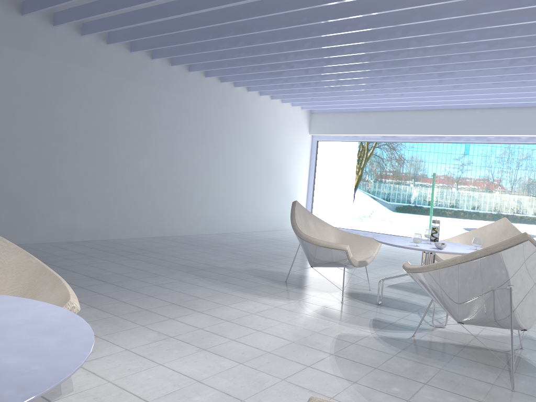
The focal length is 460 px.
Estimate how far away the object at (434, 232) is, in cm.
353.3
